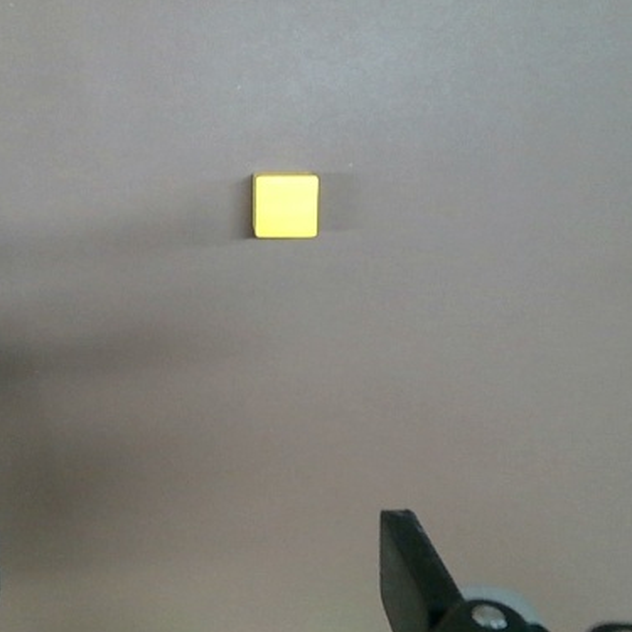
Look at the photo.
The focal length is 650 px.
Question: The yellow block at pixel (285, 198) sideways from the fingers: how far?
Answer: About 2.3 inches right.

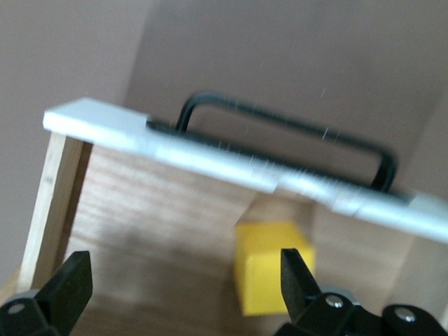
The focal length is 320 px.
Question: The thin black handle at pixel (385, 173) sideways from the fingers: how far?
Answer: About 5.5 inches right.

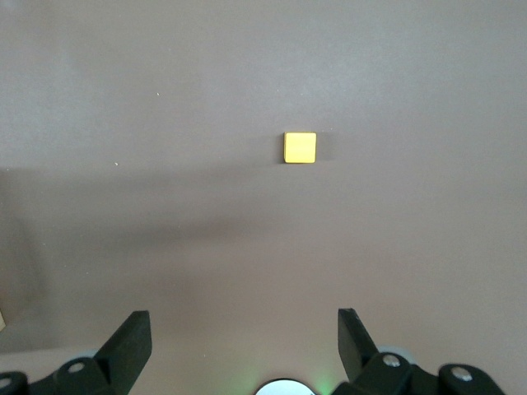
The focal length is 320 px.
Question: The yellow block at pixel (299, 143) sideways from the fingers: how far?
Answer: About 2.8 inches right.

